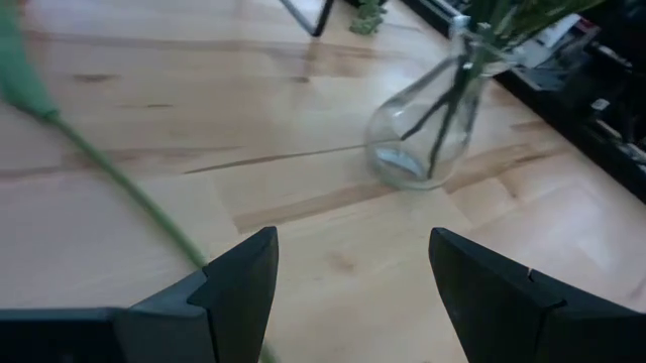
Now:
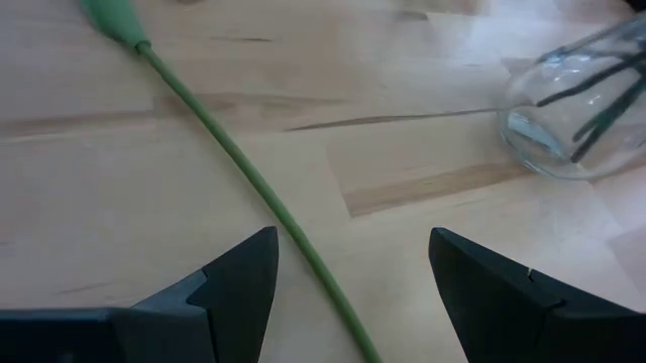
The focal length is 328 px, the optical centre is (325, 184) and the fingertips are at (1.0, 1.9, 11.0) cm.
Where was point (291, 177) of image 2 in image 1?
[187, 209]
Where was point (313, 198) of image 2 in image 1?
[206, 223]
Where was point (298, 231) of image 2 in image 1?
[195, 249]
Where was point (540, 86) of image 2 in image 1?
[388, 124]
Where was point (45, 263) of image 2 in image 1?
out of view
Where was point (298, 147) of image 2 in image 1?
[193, 186]
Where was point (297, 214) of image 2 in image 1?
[192, 236]
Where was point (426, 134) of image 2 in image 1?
[305, 168]
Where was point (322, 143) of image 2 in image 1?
[215, 181]
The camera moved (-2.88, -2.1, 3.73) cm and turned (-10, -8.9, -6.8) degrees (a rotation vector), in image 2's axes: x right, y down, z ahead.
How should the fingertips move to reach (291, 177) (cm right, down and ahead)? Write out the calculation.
Match in image 1: (187, 209)
Lens distortion: small
With the camera's turn undone = (187, 209) rotated by (10, 8.9, 6.8) degrees = (245, 139)
Parallax in x = 245 - 291 = -46 px
Pixels from centre = 245 - 325 = -80 px
Depth = (focal length * move right - pixels from centre * move ahead) / parallax = (328 * (-2.88) - (-80) * 3.73) / (-46) = (-944.64 - (-298.4)) / (-46) = -646.24 / (-46) = 14.0 cm
Right of the camera = (x - centre x) * depth / focal length = (291 - 325) * 14.0 / 328 = -1.5 cm
Down from the camera = (y - centre y) * depth / focal length = (177 - 184) * 14.0 / 328 = -0.3 cm
Offset = (right, down, depth) - fingertips = (-1.5, -0.3, 14.0) - (1.0, 1.9, 11.0) = (-2.5, -2.2, 3.0) cm
Would the fingertips close on that exact spot? no
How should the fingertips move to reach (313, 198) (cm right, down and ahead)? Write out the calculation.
Match in image 1: (206, 223)
Lens distortion: small
With the camera's turn undone = (206, 223) rotated by (10, 8.9, 6.8) degrees = (261, 154)
Parallax in x = 261 - 313 = -52 px
Pixels from centre = 261 - 325 = -64 px
Depth = (focal length * move right - pixels from centre * move ahead) / parallax = (328 * (-2.88) - (-64) * 3.73) / (-52) = (-944.64 - (-238.72)) / (-52) = -705.92 / (-52) = 13.6 cm
Right of the camera = (x - centre x) * depth / focal length = (313 - 325) * 13.6 / 328 = -0.5 cm
Down from the camera = (y - centre y) * depth / focal length = (198 - 184) * 13.6 / 328 = 0.6 cm
Offset = (right, down, depth) - fingertips = (-0.5, 0.6, 13.6) - (1.0, 1.9, 11.0) = (-1.5, -1.3, 2.6) cm
Would the fingertips close on that exact spot? no
